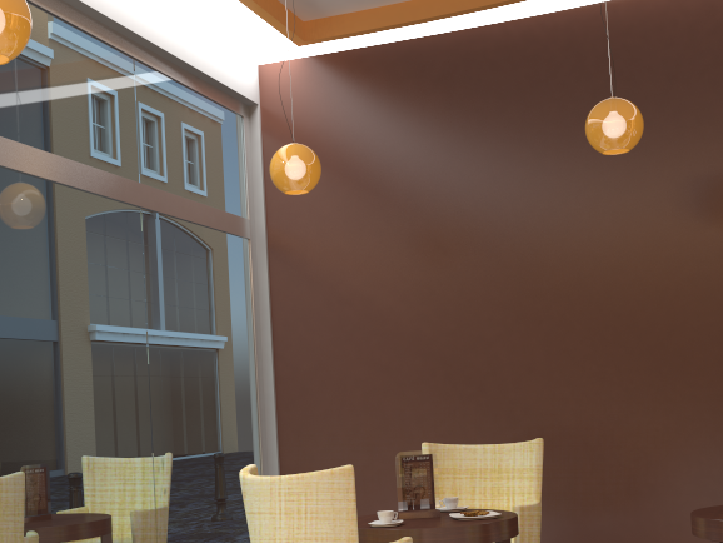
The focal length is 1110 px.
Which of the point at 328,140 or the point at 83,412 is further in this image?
the point at 328,140

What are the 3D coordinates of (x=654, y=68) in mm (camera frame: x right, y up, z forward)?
(1876, 1294, 7256)

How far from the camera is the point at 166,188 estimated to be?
694cm

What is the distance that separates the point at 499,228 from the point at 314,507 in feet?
11.6

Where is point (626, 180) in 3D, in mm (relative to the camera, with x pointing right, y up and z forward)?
(1709, 581, 7271)

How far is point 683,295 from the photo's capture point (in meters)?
7.05

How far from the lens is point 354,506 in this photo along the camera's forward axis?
4477 millimetres

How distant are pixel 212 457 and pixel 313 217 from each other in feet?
6.37

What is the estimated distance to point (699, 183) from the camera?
706cm

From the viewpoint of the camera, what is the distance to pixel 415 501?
546 centimetres

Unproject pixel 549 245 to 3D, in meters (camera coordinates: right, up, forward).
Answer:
(1.25, 0.17, 7.44)

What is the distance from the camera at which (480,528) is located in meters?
5.06

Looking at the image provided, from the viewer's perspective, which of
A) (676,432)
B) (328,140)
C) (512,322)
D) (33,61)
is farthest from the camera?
(328,140)

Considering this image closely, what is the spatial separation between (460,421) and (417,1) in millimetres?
2878

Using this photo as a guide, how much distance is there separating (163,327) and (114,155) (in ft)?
3.51

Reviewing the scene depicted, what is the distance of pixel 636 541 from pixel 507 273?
1.94m

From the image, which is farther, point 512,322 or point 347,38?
point 347,38

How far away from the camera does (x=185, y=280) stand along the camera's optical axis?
23.1 feet

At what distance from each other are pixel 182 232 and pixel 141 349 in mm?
957

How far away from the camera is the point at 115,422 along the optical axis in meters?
6.07

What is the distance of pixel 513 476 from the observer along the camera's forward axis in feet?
20.8

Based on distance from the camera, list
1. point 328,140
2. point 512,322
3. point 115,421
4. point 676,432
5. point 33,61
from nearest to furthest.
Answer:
point 33,61
point 115,421
point 676,432
point 512,322
point 328,140
